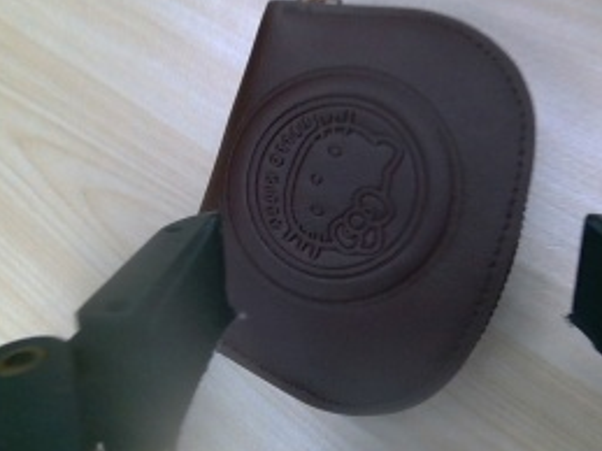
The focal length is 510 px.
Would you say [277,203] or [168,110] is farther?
[168,110]

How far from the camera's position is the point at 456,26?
0.12 metres

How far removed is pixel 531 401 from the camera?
0.450ft

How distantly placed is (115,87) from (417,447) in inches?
6.46

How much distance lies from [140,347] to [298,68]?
0.09 m

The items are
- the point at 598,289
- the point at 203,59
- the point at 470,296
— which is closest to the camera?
the point at 598,289

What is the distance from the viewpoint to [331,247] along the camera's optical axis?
13.2 cm

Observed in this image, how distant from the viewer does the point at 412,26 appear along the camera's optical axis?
129mm

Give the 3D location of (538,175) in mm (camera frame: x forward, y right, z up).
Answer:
(141, 69, 15)

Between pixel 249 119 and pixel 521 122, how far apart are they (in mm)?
73

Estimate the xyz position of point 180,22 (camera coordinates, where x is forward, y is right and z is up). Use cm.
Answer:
(18.8, -4.4, 7.5)

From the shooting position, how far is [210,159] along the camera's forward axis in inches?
7.05

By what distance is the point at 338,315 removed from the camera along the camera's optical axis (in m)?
0.13

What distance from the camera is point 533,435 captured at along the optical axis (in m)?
0.14

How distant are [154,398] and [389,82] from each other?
9.4cm

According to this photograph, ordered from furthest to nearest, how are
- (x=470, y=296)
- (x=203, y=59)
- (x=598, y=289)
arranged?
(x=203, y=59) → (x=470, y=296) → (x=598, y=289)

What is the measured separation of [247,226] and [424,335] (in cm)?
5.5

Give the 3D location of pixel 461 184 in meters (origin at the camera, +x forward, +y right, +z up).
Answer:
(0.124, 0.040, 0.010)

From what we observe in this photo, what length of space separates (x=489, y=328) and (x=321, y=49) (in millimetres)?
92

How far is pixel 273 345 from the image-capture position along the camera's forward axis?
0.14 m

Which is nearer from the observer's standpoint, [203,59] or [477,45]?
[477,45]

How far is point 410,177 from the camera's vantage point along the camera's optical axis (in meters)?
0.13

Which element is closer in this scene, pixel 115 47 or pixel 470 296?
pixel 470 296
